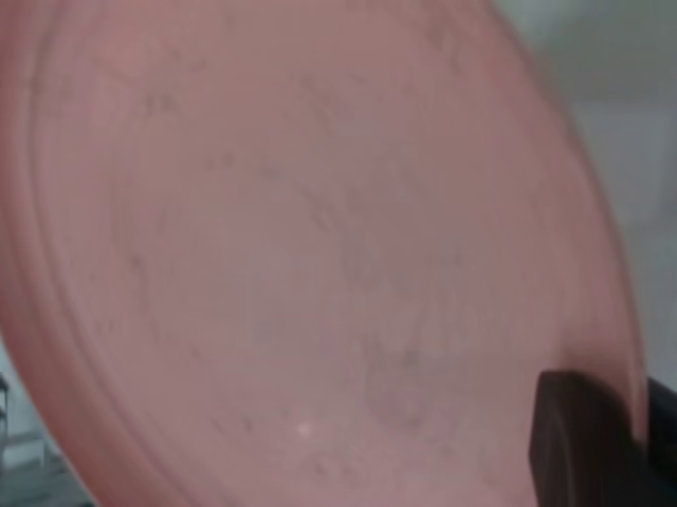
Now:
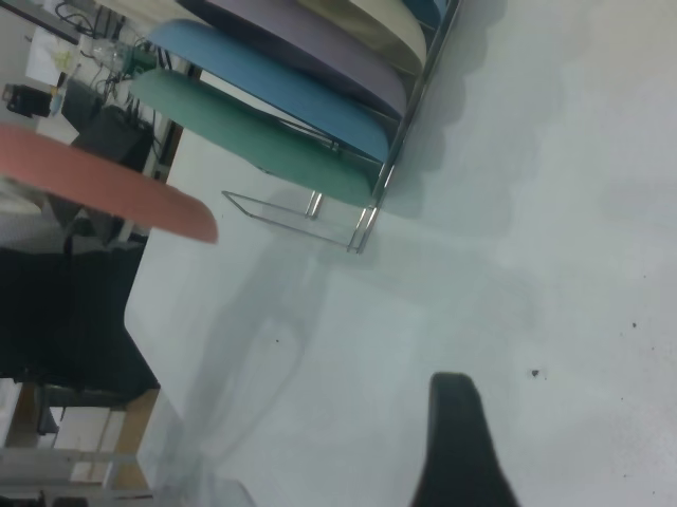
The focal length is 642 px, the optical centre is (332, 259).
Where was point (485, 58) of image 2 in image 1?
out of view
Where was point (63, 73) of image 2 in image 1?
out of view
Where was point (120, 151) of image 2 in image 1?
out of view
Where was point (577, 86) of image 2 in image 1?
out of view
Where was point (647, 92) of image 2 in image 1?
out of view
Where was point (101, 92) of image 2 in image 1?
out of view
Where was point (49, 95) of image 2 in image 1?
out of view
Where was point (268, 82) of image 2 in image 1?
out of view
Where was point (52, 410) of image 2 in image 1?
out of view
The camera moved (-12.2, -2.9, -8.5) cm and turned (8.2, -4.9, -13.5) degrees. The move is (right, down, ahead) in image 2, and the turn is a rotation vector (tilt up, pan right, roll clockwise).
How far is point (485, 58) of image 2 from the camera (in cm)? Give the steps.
In image 1: out of view, so can't triangulate
Depth ≈ 47.8 cm
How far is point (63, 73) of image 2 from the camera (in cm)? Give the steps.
In image 1: out of view, so can't triangulate
Depth ≈ 248.6 cm
